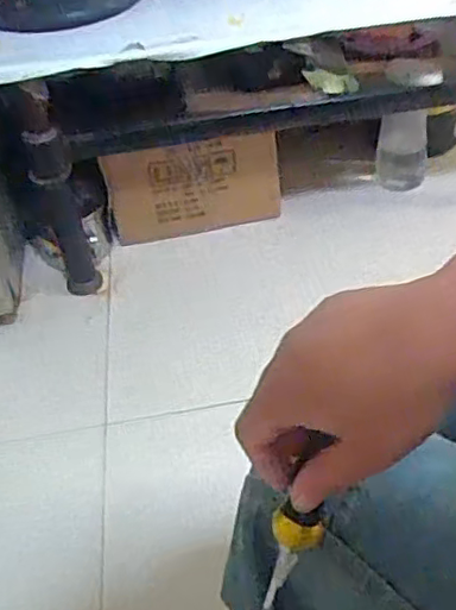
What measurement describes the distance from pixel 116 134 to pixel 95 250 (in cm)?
26.4

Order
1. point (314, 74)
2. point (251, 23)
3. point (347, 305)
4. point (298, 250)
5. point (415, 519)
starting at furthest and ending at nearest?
point (298, 250) > point (314, 74) > point (251, 23) > point (415, 519) > point (347, 305)

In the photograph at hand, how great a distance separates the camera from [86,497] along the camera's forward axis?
3.344 ft

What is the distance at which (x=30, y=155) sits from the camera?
3.564ft

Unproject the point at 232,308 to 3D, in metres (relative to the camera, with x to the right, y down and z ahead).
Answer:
(0.008, 0.006, 1.273)

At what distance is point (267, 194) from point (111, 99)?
1.401 feet

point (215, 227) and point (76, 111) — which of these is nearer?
point (76, 111)

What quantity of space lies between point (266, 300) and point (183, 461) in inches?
15.35

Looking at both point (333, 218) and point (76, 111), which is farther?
point (333, 218)

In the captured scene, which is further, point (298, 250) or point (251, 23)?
point (298, 250)

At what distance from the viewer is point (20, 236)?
121.5 centimetres

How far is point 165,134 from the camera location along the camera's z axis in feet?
3.629

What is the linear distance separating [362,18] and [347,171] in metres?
0.387

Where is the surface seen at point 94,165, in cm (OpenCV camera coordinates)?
(-22.3, -23.4, 117.9)

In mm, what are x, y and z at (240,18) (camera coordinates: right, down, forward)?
(18, -412, 983)

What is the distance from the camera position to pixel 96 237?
4.166ft

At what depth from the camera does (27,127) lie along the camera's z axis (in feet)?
3.372

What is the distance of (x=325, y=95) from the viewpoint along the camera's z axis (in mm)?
1092

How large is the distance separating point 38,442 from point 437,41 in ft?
2.971

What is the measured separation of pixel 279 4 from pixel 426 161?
0.537m

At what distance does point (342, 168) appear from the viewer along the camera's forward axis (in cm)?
137.6

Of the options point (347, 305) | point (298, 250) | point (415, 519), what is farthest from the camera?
point (298, 250)

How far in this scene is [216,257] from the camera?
130.8 cm
